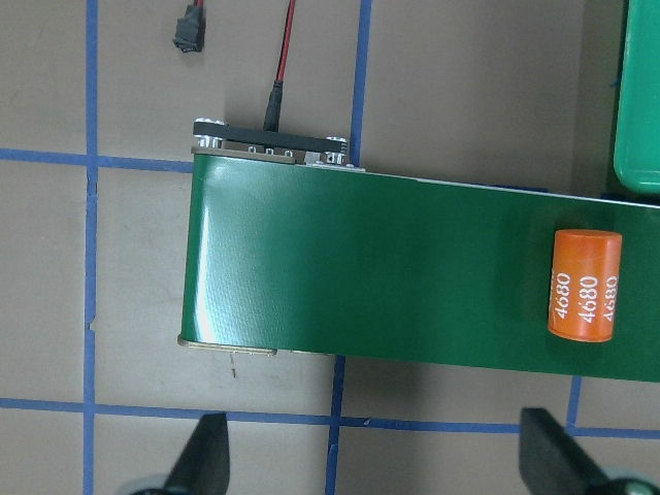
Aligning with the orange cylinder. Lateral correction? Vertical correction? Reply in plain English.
7.0 in right and 1.2 in up to line up with the orange cylinder.
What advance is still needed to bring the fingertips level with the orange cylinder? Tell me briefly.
The orange cylinder: 8.0 in.
